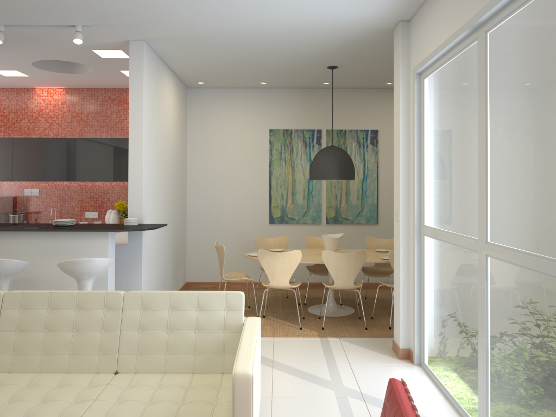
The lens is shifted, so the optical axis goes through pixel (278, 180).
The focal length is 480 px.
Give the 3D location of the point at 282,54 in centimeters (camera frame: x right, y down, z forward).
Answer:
(5, -150, 572)

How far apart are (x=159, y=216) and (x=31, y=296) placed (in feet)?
9.16

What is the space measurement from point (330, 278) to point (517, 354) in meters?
3.73

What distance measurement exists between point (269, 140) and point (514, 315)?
5373mm

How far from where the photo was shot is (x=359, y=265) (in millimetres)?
5474

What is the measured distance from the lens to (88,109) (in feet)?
25.2

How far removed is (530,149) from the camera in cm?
249

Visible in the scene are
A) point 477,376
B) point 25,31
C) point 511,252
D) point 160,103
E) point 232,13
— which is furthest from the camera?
point 160,103

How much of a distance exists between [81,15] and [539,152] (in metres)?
3.99

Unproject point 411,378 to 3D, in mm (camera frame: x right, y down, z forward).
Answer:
(1127, 1673, 4048)

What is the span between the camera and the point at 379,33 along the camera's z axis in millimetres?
4963

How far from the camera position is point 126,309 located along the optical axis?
3097 millimetres

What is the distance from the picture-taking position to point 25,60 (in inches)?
239

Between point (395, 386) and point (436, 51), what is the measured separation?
2724mm

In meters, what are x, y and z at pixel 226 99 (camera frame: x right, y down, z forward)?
(-0.82, -1.29, 7.68)

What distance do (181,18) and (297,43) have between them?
4.49 ft

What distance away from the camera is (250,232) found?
25.1 ft

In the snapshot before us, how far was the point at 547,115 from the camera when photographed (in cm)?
234

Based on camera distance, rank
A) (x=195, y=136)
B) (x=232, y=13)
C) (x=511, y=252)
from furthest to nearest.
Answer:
(x=195, y=136), (x=232, y=13), (x=511, y=252)

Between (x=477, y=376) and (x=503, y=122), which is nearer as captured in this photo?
(x=503, y=122)

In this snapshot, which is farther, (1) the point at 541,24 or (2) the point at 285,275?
(2) the point at 285,275

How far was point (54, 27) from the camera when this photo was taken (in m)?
4.81

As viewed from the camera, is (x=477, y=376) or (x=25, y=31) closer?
(x=477, y=376)
